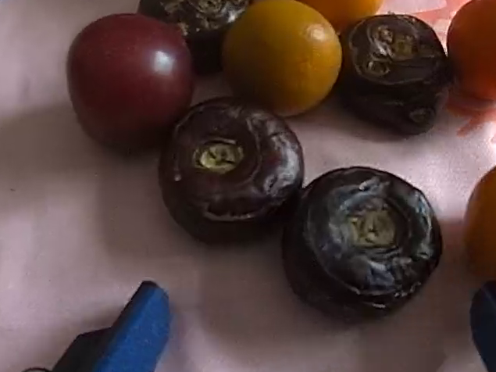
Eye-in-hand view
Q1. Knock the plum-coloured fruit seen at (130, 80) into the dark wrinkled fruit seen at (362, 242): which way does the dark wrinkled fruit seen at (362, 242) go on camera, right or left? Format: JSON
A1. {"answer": "right"}

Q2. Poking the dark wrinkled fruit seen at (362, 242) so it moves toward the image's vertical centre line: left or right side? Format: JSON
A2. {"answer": "right"}

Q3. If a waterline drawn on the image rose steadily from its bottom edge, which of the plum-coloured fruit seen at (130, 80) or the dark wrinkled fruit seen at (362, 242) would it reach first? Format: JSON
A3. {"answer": "the dark wrinkled fruit"}

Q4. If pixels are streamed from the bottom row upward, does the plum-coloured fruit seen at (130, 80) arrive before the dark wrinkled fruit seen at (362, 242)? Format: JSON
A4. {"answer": "no"}

